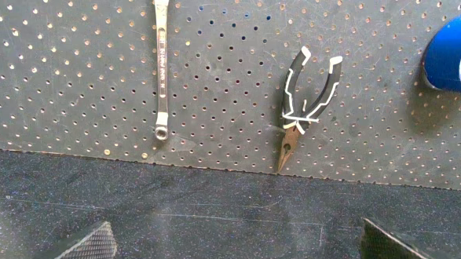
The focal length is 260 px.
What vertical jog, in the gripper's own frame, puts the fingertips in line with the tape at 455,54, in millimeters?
Move the gripper 36mm up.

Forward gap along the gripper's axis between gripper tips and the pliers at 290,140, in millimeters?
That'd be 235mm.

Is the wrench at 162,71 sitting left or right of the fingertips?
Left for the wrench at 162,71.

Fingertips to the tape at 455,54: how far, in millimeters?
The fingertips are 334mm from the tape at 455,54.

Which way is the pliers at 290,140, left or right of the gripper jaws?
Right for the pliers at 290,140.

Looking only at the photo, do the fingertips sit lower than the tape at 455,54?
Yes.

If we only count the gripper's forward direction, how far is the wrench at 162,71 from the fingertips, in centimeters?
It's 23.9cm.

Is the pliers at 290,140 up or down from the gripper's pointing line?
Move down.

